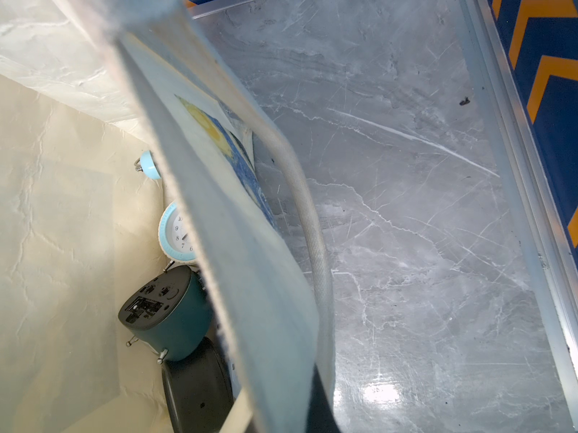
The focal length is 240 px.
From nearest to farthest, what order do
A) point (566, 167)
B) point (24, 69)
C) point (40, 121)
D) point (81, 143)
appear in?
1. point (24, 69)
2. point (40, 121)
3. point (81, 143)
4. point (566, 167)

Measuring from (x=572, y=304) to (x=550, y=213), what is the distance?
0.111 m

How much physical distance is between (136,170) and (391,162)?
13.16 inches

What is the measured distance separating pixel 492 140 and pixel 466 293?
0.191m

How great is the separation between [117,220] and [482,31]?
0.566 m

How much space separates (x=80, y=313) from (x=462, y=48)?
0.559 m

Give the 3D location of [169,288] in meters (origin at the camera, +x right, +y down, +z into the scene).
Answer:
(-0.133, 0.075, 0.276)

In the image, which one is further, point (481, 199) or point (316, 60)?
point (316, 60)

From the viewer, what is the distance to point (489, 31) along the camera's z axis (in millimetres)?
360

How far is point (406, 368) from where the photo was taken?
291 mm

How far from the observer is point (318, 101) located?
1.156 ft

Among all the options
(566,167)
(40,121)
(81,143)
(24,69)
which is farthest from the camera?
(566,167)

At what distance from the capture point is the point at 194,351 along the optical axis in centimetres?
27.5

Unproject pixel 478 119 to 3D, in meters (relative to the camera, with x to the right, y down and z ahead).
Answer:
(0.252, -0.121, 0.315)

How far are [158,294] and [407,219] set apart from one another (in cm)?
31.1

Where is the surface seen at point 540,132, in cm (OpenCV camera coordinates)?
(35.8, -11.2, 33.6)

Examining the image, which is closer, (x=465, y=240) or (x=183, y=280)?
(x=183, y=280)

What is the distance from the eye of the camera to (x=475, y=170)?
12.12 inches

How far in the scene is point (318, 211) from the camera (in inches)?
13.04

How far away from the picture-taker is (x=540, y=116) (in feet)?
1.090

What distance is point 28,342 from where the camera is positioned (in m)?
0.215

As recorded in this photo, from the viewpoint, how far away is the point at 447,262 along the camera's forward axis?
29.9 cm

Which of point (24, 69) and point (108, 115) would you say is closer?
point (24, 69)
